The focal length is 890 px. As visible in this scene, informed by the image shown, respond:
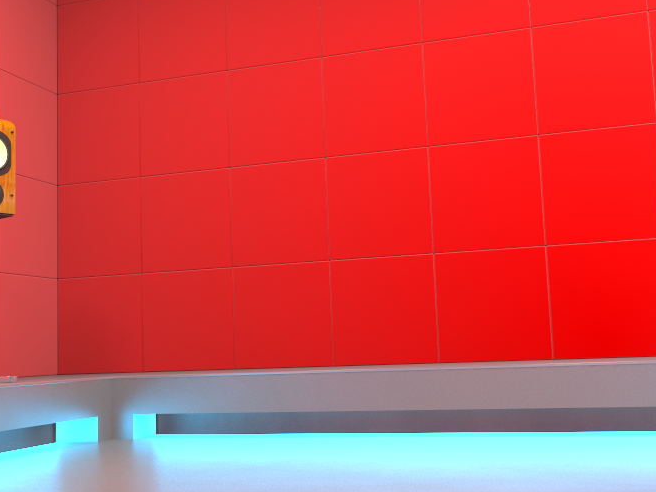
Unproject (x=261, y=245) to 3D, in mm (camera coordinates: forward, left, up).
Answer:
(4328, 325, 3)

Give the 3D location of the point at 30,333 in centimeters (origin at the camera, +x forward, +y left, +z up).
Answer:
(440, 148, -44)

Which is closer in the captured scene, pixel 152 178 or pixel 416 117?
pixel 416 117

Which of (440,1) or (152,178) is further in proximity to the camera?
(152,178)

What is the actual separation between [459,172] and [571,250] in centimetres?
61

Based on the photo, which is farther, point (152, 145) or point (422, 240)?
point (152, 145)

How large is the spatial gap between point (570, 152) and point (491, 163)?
35 centimetres

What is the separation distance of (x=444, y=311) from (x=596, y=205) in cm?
81

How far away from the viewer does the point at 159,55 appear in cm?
461

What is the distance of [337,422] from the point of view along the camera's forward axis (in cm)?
351

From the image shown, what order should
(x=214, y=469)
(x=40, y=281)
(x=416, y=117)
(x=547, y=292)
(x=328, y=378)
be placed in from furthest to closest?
1. (x=40, y=281)
2. (x=416, y=117)
3. (x=547, y=292)
4. (x=328, y=378)
5. (x=214, y=469)

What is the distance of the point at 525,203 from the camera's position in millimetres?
3973

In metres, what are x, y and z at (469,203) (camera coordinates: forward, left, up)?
(4.05, -0.64, 0.19)

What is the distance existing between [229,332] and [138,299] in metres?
0.53

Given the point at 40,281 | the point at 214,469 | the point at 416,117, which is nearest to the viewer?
the point at 214,469

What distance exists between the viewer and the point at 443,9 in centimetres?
418

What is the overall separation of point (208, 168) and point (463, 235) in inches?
52.4

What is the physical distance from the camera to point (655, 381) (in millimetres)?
2999

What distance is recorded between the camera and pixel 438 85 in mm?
4148

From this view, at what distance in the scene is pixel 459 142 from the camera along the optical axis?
4092 mm

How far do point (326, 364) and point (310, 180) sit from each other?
89 centimetres

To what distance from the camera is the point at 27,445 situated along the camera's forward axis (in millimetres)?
3375

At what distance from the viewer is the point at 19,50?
4471mm
